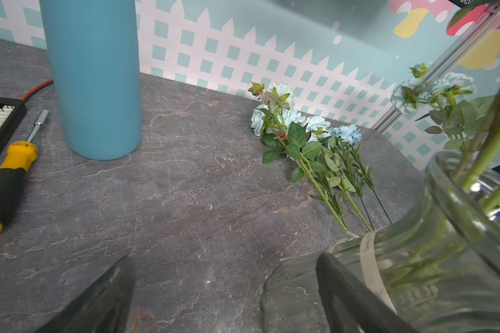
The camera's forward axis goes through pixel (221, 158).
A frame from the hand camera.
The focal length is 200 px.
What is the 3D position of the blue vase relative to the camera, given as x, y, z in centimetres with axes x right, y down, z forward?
(-11.7, -11.4, 16.8)

